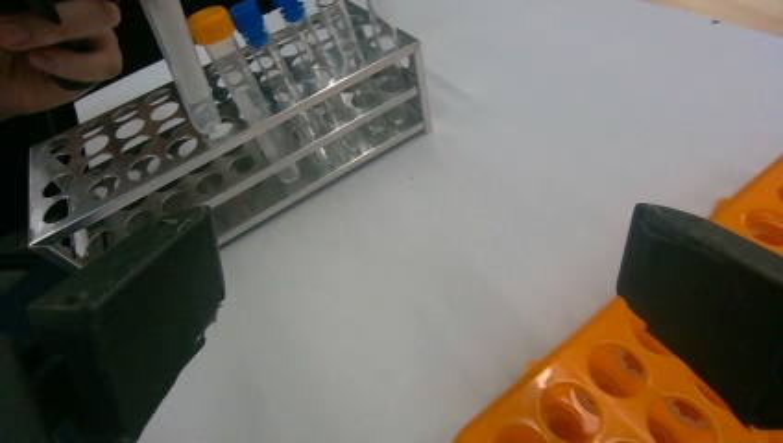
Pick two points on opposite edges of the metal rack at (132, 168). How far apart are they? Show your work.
Physical size ≈ 24.1 cm
Opposite edges: (29, 238), (422, 62)
Size in pixels = sqrt((422 - 29)^2 + (238 - 62)^2) = 431 px
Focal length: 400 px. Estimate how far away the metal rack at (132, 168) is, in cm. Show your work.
Depth = focal length * physical size / size in pixels = 400 * 24.1 / 431 = 22.4 cm
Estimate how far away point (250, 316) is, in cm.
23.4
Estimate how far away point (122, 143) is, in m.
0.24
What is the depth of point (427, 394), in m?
0.19
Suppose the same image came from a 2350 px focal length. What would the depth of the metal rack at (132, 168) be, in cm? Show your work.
Depth = focal length * physical size / size in pixels = 2350 * 24.1 / 431 = 131.4 cm
